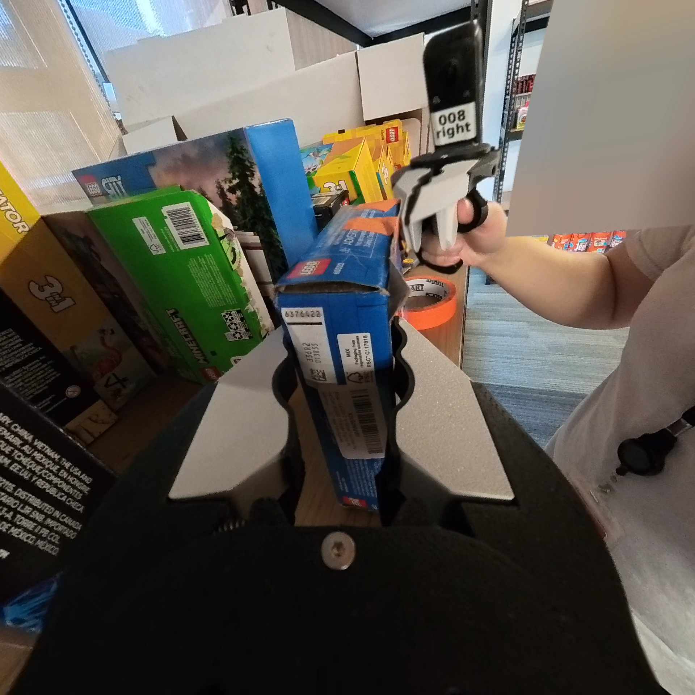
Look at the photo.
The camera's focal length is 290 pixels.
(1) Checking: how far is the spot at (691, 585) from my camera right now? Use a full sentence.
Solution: The spot at (691, 585) sits 6.8 inches from the camera.
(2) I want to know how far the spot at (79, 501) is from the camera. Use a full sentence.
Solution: Looking through the camera, the spot at (79, 501) is about 4.1 inches away.
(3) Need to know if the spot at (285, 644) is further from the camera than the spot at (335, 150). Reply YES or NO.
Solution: NO
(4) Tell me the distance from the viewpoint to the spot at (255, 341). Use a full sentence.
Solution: Seen from the camera, the spot at (255, 341) lies at a depth of 11.5 inches.
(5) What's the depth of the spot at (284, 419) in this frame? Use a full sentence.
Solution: The depth of the spot at (284, 419) is 3.1 inches.
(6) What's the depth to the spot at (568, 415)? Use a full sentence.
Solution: The camera sees the spot at (568, 415) at a depth of 60.5 inches.
